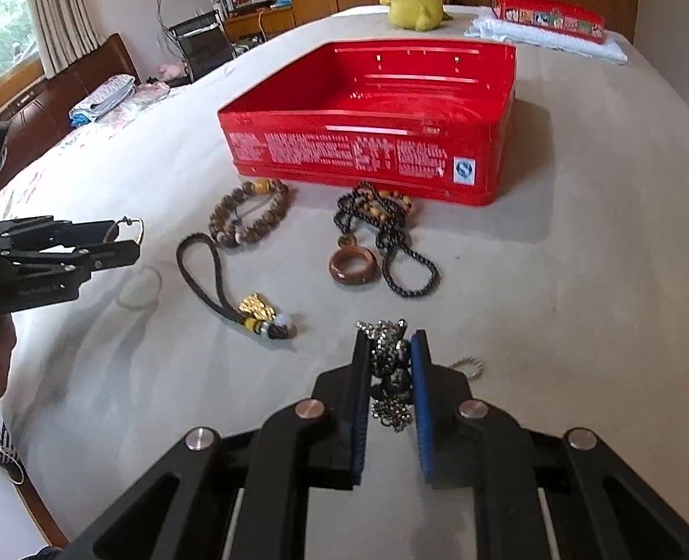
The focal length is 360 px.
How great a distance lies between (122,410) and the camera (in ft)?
0.603

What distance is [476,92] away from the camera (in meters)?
0.365

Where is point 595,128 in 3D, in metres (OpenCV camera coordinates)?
(0.269, -0.163, 0.289)

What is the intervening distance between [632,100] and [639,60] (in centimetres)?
38.5

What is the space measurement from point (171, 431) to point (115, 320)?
112 millimetres

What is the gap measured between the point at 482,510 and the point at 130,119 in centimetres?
231.5

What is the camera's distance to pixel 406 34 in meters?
0.612

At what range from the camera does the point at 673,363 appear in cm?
13.3

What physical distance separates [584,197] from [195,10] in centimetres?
358.8

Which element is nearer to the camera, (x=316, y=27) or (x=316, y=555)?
(x=316, y=555)

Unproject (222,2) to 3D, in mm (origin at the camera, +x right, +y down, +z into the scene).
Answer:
(-1245, -2496, 2403)

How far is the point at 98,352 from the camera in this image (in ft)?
0.709

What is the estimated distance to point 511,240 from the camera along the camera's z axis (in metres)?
0.213

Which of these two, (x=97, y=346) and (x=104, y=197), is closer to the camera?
(x=97, y=346)

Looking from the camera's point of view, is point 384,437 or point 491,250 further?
point 491,250

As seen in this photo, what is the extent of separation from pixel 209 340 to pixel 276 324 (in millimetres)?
48

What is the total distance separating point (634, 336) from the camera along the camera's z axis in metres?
0.151

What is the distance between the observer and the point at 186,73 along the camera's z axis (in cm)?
223.9

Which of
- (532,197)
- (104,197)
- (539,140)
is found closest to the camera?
(532,197)

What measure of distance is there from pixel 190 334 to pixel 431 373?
6.86 inches

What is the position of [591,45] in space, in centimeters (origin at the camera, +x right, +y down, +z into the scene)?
(47.8, -46.6, 46.3)

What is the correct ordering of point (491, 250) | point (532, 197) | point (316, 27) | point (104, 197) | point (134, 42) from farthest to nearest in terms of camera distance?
point (134, 42), point (316, 27), point (104, 197), point (532, 197), point (491, 250)

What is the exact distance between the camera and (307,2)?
1.907 meters
